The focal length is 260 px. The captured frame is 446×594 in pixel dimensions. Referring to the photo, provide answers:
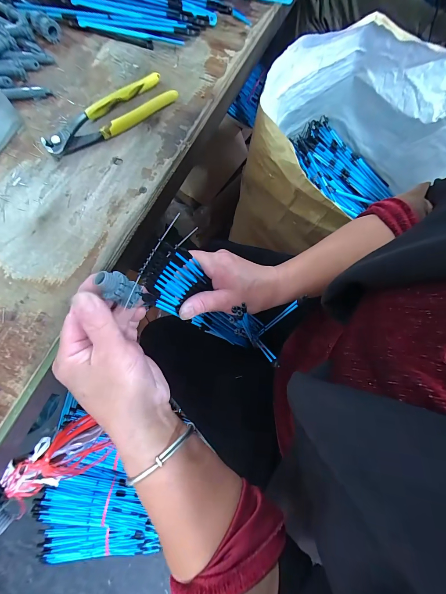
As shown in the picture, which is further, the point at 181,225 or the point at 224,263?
the point at 181,225

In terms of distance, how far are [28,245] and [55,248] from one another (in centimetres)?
2.9

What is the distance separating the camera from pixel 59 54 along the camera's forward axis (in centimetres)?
36.3

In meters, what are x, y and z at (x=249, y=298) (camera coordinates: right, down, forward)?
(0.027, 0.001, 0.265)

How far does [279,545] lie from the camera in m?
0.195

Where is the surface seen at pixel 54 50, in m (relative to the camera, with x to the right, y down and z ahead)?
(-0.232, -0.340, 0.363)

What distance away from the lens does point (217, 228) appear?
1020mm

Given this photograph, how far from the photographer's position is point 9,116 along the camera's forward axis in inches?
12.31

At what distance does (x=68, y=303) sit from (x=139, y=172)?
16.7cm

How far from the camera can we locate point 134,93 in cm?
32.9

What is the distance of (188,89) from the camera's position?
0.341m

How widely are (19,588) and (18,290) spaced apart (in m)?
1.173

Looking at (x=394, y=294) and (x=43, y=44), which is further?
(x=43, y=44)

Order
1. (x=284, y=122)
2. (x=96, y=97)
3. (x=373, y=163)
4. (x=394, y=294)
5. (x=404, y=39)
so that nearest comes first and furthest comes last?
(x=394, y=294), (x=96, y=97), (x=404, y=39), (x=284, y=122), (x=373, y=163)

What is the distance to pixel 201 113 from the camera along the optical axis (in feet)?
1.066

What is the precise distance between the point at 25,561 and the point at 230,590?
45.57 inches

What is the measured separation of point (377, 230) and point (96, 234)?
0.970 ft

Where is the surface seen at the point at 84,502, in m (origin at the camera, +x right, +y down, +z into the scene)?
(-0.320, 0.473, 0.608)

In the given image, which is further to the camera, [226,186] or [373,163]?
[226,186]

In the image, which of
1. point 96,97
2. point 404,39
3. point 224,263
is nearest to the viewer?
point 224,263

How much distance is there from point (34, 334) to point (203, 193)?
0.747 m

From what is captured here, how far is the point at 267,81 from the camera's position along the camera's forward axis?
0.399 meters

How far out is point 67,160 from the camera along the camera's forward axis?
309mm
